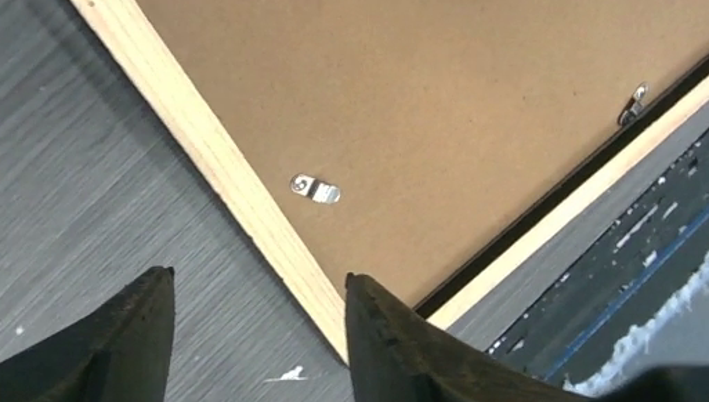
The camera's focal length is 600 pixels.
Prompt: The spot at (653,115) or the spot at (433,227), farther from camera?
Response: The spot at (653,115).

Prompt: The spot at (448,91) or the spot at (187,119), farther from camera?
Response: The spot at (448,91).

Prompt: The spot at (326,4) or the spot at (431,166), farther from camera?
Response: The spot at (431,166).

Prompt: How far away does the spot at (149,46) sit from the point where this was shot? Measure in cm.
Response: About 17.3 centimeters.

